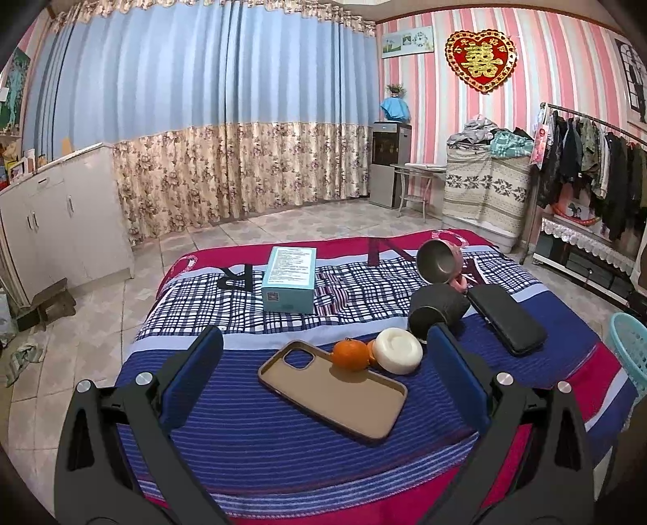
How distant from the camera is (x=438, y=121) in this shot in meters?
2.260

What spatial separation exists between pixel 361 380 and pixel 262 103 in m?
2.451

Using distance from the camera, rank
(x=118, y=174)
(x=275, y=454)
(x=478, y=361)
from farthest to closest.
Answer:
(x=118, y=174) > (x=275, y=454) > (x=478, y=361)

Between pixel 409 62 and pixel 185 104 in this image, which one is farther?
pixel 409 62

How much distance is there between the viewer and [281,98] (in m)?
2.087

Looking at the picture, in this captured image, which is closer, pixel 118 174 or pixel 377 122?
pixel 118 174

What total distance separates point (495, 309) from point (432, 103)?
2.804m

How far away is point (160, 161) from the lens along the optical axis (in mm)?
1665

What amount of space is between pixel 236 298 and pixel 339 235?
1695mm

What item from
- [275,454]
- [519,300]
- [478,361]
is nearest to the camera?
[478,361]

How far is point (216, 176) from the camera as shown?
2034 mm

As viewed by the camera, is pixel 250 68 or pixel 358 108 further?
pixel 358 108

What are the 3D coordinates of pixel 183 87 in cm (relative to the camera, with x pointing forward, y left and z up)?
(150.5, 118.7, 143.7)

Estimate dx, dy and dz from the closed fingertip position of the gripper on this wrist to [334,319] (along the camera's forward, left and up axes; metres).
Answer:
(0.191, -0.015, -0.047)

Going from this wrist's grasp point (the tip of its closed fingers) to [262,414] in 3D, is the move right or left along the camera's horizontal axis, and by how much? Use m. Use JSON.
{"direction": "left", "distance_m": 0.058}

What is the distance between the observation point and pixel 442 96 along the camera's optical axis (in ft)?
6.838

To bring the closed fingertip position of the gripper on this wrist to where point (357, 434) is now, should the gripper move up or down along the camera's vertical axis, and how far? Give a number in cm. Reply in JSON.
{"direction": "down", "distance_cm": 12.2}

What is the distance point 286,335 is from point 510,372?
0.291 meters

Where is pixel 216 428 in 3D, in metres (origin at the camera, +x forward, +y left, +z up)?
(0.177, 0.099, -0.160)

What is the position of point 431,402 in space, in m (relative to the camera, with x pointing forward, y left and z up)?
(0.206, -0.110, -0.148)

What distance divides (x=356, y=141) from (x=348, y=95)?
0.580 m

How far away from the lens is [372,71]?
98.10 inches

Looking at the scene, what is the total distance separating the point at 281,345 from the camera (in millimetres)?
284

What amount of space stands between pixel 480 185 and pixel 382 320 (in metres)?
1.979

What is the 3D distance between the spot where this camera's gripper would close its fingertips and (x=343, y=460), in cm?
14.3

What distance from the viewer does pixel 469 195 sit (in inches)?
72.41

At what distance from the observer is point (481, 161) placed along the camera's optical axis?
1650 mm
